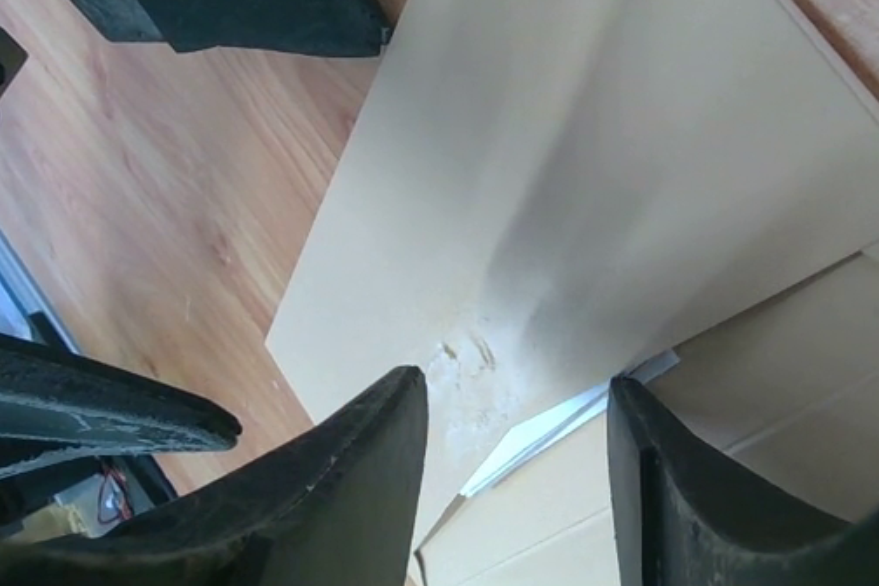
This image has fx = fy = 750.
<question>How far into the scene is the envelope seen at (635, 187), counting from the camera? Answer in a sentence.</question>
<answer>Seen from the camera, the envelope seen at (635, 187) lies at a depth of 13.2 cm.</answer>
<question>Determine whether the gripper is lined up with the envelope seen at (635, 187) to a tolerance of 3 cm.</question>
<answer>No</answer>
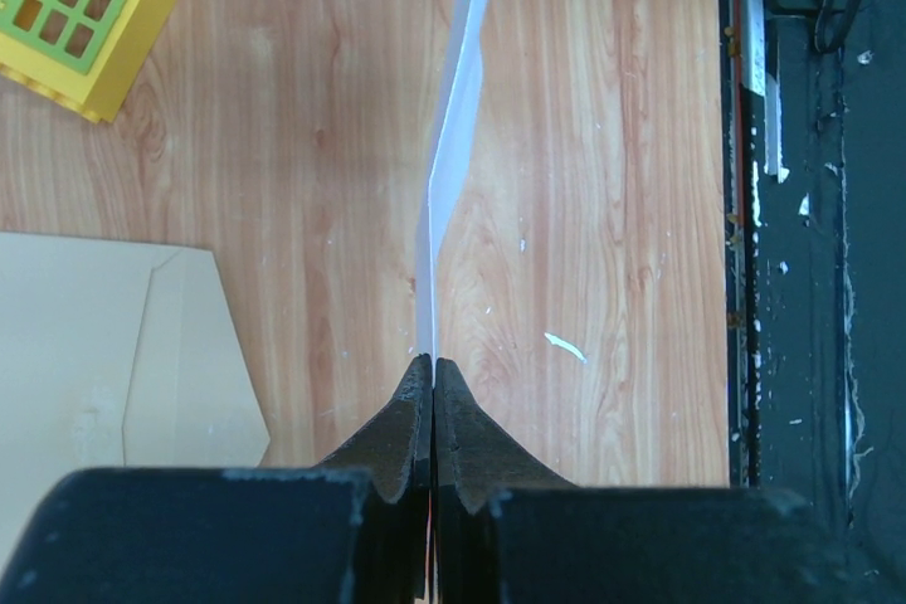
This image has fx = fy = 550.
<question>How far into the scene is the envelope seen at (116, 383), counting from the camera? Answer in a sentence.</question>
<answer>Seen from the camera, the envelope seen at (116, 383) lies at a depth of 31.9 cm.</answer>
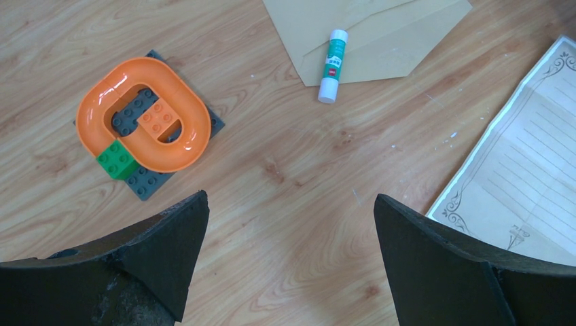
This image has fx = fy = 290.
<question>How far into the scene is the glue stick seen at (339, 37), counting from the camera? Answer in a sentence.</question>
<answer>Seen from the camera, the glue stick lies at a depth of 33.1 cm.</answer>
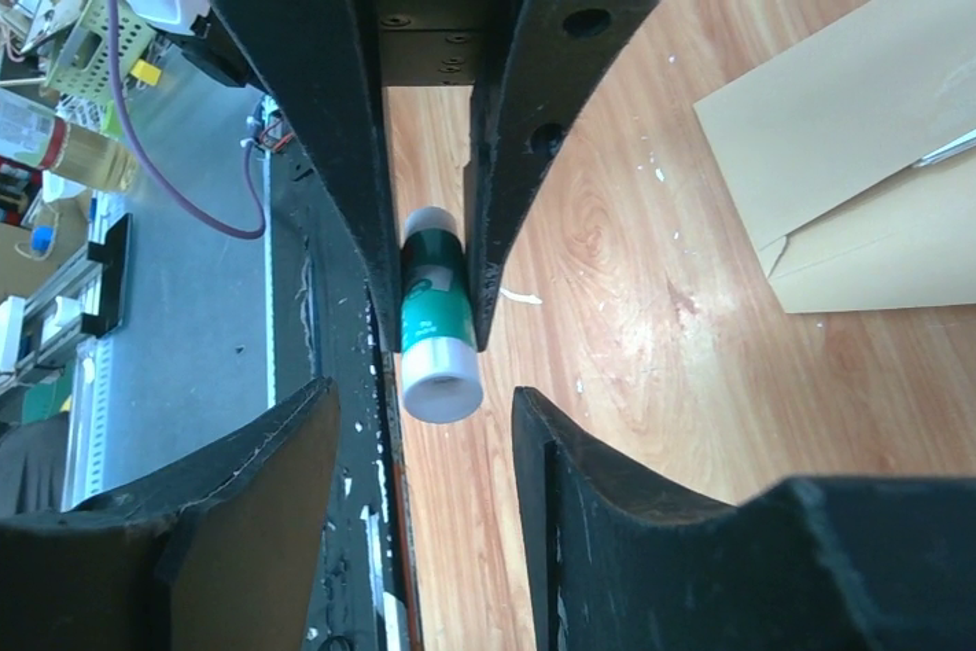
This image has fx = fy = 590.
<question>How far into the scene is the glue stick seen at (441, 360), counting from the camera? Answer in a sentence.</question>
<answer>Seen from the camera, the glue stick seen at (441, 360) lies at a depth of 13.7 cm.</answer>
